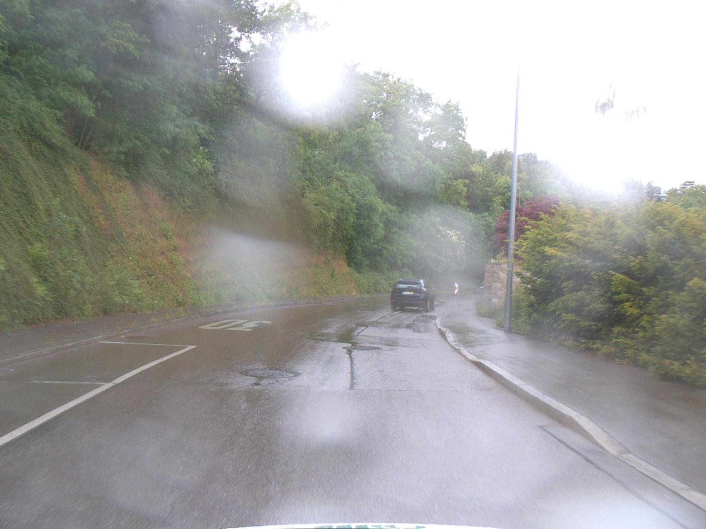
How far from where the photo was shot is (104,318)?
17.7 meters

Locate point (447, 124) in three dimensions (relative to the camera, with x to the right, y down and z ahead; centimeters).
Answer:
(971, -1376, 7377)

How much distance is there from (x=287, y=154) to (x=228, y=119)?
5890 mm

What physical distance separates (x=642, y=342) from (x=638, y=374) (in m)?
1.05

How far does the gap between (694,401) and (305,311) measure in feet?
110

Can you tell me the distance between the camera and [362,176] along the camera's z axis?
54.6 m

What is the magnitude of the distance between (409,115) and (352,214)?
26.5 metres

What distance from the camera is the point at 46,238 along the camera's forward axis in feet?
52.5

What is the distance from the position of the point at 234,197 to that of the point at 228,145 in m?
2.90

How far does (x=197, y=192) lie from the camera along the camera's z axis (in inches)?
1181

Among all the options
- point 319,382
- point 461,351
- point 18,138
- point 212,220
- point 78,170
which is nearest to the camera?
point 319,382

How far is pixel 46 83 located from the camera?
64.3 feet

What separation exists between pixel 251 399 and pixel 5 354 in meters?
4.50

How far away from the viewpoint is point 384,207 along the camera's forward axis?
53937mm

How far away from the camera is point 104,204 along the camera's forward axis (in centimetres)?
2112

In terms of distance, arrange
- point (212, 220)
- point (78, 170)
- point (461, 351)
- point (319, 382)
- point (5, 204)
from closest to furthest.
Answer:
point (319, 382) → point (461, 351) → point (5, 204) → point (78, 170) → point (212, 220)

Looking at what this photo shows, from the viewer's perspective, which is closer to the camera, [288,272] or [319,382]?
[319,382]

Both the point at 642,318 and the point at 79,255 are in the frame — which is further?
the point at 79,255

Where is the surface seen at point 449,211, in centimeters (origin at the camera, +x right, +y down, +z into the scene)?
(1020, -536, 7550)

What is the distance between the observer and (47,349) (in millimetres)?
11225

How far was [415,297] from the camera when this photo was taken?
32141 millimetres

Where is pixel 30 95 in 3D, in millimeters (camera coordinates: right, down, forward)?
(-8680, -4326, 18896)

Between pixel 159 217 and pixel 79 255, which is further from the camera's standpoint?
pixel 159 217
